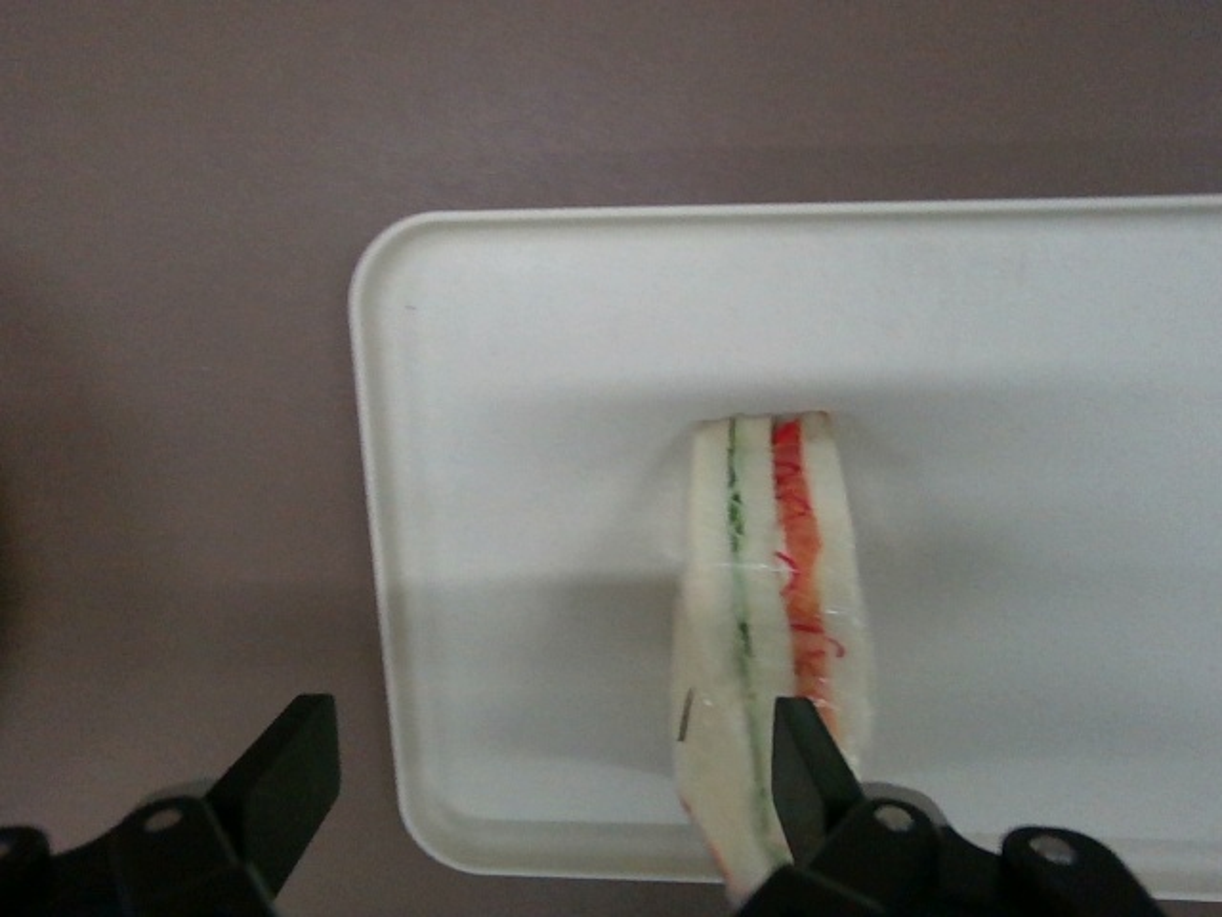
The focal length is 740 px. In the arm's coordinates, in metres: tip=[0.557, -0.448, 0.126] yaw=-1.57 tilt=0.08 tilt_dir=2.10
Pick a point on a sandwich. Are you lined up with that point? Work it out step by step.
Sandwich: at (774, 631)
Going straight down, the gripper lands at: (605, 538)
Error right in the image ≈ 0.054 m
Error up in the image ≈ -0.006 m
Image right, in the arm's axes = (cos(yaw), sin(yaw)) = (cos(-1.57), sin(-1.57)) = (0.001, -1.000)
Image up, in the arm's axes = (-sin(yaw), cos(yaw)) = (1.000, 0.001)
Move = error right · image right + error up · image up = 0.054 · (0.001, -1.000) + (-0.006) · (1.000, 0.001) = (-0.006, -0.054) m
Target = tip + move = (0.557, -0.448) + (-0.006, -0.054) = (0.551, -0.502) m
Length of the move = √((-0.006)² + (-0.054)²) = 0.054 m
Lined up (within 0.02 m)? 0.054 ≥ 0.02, so no
